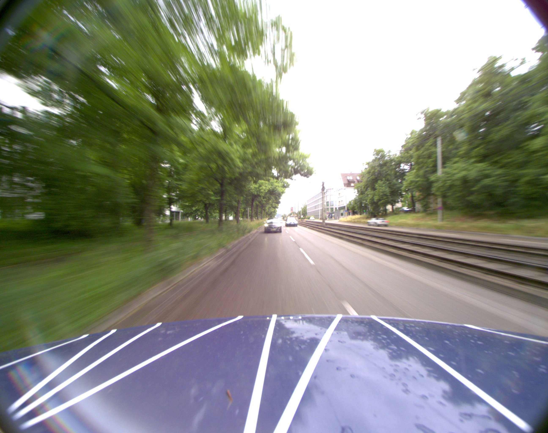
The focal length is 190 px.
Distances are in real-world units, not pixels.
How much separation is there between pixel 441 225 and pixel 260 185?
21531mm

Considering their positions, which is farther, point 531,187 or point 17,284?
point 531,187

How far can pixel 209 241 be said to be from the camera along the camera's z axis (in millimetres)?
8994

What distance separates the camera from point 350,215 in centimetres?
5913

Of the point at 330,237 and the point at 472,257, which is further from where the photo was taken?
the point at 330,237

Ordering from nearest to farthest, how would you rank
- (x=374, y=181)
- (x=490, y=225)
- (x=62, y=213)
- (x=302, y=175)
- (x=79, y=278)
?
(x=79, y=278), (x=62, y=213), (x=302, y=175), (x=490, y=225), (x=374, y=181)

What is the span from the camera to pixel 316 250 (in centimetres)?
922

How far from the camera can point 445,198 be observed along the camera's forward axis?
2115 cm

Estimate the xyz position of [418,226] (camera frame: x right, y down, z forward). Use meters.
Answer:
(18.56, 1.07, 24.92)

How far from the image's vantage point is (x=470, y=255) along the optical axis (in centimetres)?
760

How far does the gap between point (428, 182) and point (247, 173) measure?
32.3 m

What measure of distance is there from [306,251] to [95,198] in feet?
36.9

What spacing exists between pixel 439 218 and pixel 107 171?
32302mm

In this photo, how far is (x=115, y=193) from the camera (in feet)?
33.1

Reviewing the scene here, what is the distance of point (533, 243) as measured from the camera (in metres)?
12.0

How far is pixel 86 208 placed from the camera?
376 inches

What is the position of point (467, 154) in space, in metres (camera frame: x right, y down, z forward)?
(20.26, -6.76, 20.26)

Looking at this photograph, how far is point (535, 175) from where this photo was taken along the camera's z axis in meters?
15.1

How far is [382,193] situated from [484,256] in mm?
32529

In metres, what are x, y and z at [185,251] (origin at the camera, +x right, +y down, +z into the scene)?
(-2.61, 0.96, 5.63)

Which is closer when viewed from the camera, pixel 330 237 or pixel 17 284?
pixel 17 284

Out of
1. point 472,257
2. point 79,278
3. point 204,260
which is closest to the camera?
point 79,278

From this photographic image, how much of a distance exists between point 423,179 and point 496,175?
9.74m
